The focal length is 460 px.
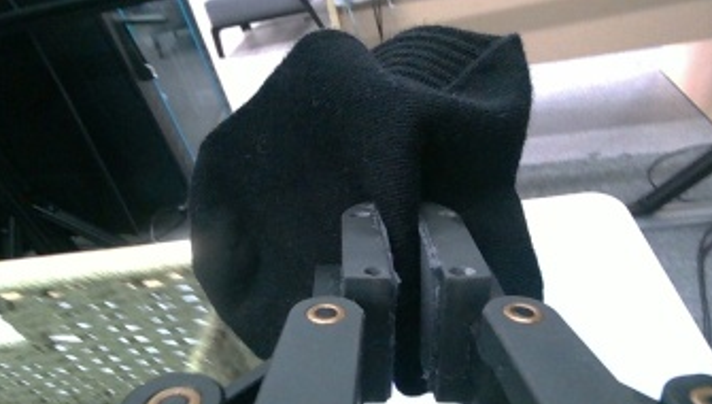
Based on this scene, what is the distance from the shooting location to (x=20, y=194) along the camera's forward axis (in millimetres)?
1385

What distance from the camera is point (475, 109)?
0.102m

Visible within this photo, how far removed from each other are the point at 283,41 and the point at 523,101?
3324 millimetres

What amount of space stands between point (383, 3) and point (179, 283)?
3.977 feet

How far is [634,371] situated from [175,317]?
0.252 metres

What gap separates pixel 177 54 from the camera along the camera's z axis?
1.672 meters

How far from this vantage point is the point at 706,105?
1.559m

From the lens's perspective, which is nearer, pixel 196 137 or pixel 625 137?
pixel 625 137

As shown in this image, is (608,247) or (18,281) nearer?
(18,281)

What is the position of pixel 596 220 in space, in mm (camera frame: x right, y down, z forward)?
(182, 14, 348)

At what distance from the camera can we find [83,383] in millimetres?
288

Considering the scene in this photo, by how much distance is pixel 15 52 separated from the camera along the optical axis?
46.33 inches

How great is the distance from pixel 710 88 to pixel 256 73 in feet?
7.086

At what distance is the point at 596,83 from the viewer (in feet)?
6.061

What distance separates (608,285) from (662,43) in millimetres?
1351

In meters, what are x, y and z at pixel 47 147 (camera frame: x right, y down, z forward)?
(-0.892, -0.156, 1.343)

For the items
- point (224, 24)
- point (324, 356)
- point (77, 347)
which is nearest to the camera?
point (324, 356)

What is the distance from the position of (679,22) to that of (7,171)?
1.961 m

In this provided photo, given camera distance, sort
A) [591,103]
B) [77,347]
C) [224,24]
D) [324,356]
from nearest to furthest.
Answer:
[324,356] → [77,347] → [591,103] → [224,24]

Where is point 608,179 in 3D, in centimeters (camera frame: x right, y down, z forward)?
(76.9, -6.7, 139.5)

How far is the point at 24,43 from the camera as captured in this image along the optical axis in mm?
1162

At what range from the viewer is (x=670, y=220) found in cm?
120.7
